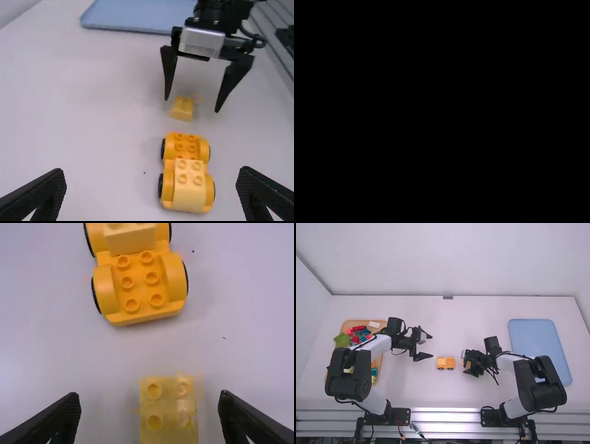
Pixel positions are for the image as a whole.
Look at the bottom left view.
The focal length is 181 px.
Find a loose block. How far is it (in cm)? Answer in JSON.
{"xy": [169, 410], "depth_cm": 9.5}
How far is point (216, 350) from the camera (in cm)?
12.6
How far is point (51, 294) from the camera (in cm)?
14.0
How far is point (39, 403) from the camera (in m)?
0.12
